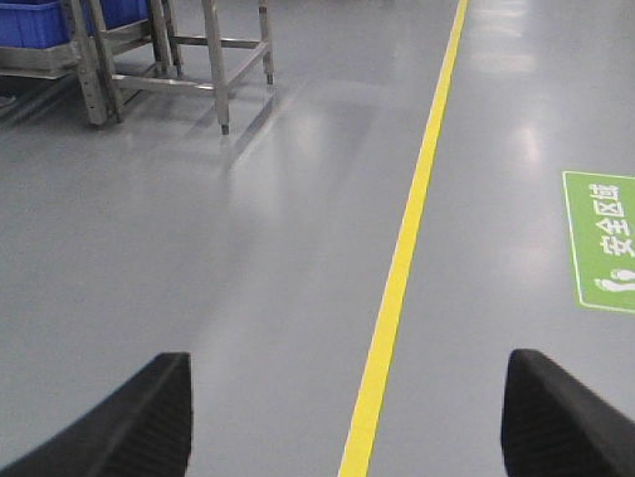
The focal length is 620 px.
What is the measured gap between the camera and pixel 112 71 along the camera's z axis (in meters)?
2.60

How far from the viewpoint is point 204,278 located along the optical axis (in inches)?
71.22

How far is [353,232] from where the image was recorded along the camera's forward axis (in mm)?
1981

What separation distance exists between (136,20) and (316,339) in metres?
2.03

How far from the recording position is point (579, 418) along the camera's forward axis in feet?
0.29

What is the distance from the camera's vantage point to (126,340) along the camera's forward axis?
161.5cm

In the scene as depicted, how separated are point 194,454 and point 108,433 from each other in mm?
1331

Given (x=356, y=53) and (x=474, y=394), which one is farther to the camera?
(x=356, y=53)

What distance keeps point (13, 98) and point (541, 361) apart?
3.21 metres

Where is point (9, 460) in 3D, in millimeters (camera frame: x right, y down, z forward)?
(-641, 463, 1338)

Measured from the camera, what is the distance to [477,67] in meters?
3.16

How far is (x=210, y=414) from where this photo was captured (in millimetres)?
1410

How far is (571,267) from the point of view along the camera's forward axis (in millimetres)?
1803

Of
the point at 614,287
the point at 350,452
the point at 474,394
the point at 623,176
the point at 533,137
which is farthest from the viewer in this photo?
the point at 533,137

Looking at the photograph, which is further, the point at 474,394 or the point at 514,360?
the point at 474,394

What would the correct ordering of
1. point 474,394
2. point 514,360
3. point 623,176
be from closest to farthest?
point 514,360
point 474,394
point 623,176

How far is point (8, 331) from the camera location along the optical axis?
165.7 cm

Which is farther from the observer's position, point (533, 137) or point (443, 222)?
point (533, 137)

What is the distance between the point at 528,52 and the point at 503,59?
0.20 meters

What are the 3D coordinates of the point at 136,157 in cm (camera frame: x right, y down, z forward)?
(-69.3, -31.0, 243.4)

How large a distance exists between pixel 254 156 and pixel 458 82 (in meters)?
1.19

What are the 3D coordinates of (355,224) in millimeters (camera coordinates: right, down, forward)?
(123, -45, 2014)

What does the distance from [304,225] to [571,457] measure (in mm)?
1929
